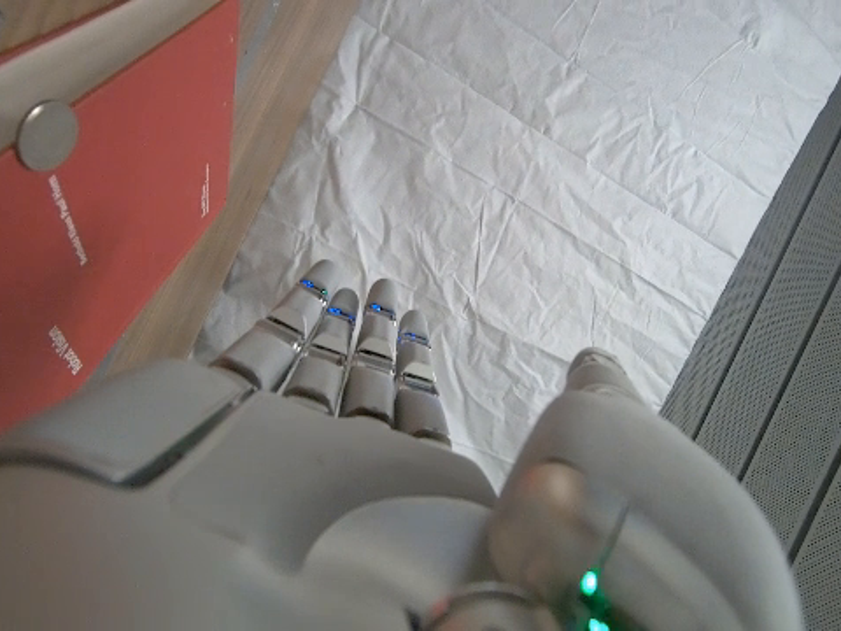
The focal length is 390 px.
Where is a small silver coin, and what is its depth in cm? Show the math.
Position in the image: (46, 134)
Edge pixels: (20, 162), (72, 110)
Size in pixels = sqrt((72 - 20)^2 + (162 - 110)^2) = 74 px
Physical size: about 2.4 cm
Distance = focal length * physical size / size in pixels = 390 * 2.4 / 74 = 12.6 cm
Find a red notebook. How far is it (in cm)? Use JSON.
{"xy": [34, 300], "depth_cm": 16.6}
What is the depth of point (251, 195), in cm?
51.6
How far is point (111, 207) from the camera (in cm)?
18.6
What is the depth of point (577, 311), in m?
0.72
